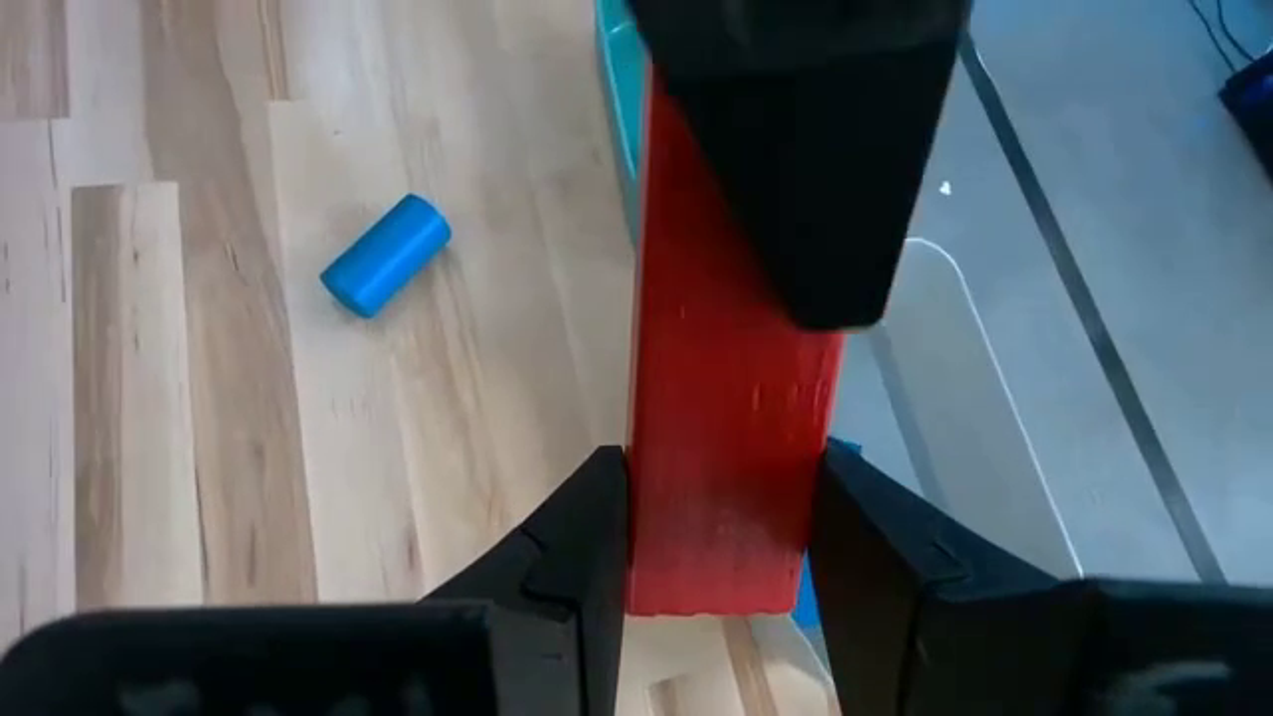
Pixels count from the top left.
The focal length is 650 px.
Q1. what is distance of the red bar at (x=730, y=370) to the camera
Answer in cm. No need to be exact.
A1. About 9 centimetres.

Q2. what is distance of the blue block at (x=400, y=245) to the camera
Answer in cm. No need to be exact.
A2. About 32 centimetres.

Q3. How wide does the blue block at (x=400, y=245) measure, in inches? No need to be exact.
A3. The blue block at (x=400, y=245): about 1 inch.

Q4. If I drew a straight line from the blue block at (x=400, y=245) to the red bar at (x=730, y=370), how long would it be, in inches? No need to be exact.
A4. Straight line: 11 inches.

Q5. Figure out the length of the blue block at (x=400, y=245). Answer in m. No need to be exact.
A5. About 0.07 metres.

